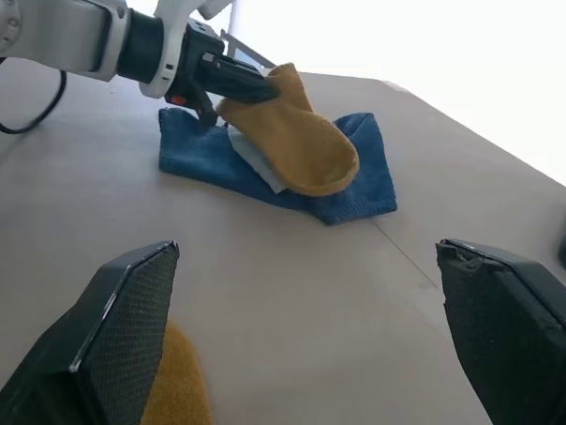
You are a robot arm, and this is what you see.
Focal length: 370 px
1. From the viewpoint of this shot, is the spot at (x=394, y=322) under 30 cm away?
Yes.
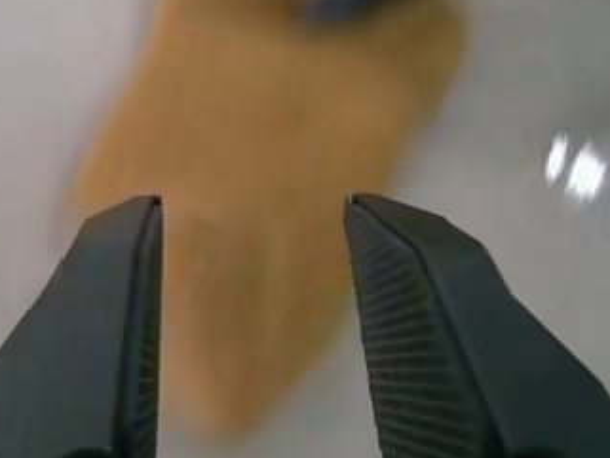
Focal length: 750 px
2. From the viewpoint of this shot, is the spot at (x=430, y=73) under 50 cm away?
Yes.
